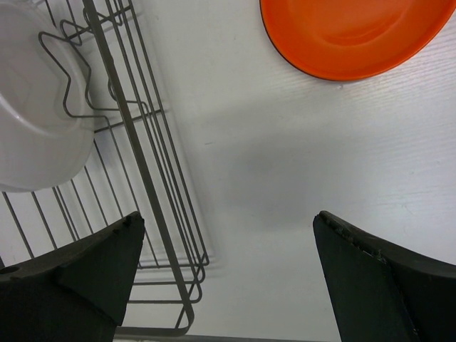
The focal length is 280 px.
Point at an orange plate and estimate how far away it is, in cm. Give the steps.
Location: (349, 36)
Edge pixels: (271, 40), (431, 40)
Size in pixels = 431 - 271 = 160 px
True size ≈ 12.3 cm
Distance from the camera = focal length · true size / size in pixels = 280 · 12.3 / 160 = 21.5 cm
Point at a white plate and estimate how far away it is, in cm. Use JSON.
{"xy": [35, 136], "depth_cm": 23.4}
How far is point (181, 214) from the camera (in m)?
0.35
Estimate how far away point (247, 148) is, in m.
0.30
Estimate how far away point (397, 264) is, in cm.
7.6
